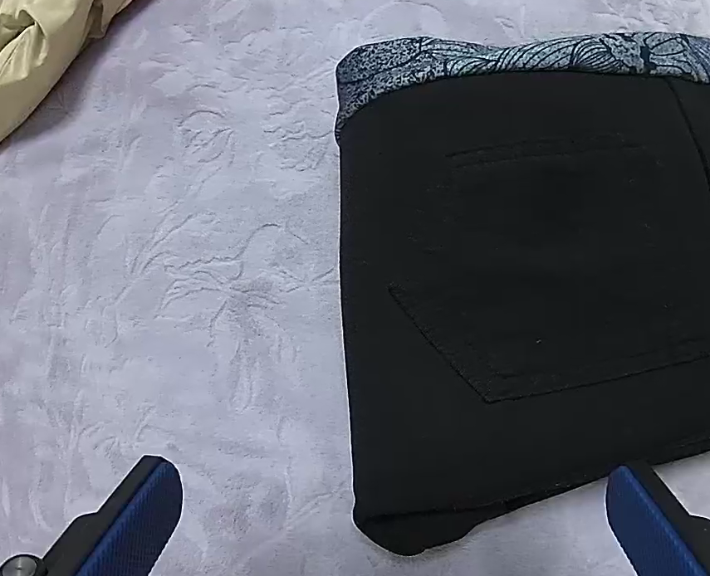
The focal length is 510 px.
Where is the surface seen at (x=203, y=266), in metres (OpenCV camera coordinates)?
(-0.085, -0.012, 0.280)

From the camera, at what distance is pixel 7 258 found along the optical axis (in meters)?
0.309

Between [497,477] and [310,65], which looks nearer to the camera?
[497,477]

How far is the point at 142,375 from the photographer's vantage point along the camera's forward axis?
26.9 cm

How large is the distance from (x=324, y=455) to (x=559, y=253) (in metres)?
0.143

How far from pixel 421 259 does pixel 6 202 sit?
324 mm

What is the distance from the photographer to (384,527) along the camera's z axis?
0.651 feet

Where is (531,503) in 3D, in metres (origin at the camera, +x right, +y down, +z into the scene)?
(0.077, 0.095, 0.201)

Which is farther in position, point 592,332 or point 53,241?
point 53,241

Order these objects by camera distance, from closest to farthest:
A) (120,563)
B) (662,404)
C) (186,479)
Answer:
1. (120,563)
2. (662,404)
3. (186,479)

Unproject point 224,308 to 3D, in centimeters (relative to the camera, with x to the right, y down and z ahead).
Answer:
(-7.1, 1.1, 27.1)

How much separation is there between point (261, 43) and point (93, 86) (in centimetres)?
13.8

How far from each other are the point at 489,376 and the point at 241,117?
217 mm

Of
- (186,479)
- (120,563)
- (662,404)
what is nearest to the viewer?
(120,563)

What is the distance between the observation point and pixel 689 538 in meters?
0.069

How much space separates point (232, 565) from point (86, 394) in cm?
13.4

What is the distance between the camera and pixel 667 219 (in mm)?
186

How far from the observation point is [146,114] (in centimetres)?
31.5

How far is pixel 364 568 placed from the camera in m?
0.208

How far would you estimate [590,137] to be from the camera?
196mm

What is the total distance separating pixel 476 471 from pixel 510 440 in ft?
0.058

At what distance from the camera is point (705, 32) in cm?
26.3

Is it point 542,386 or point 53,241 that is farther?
point 53,241
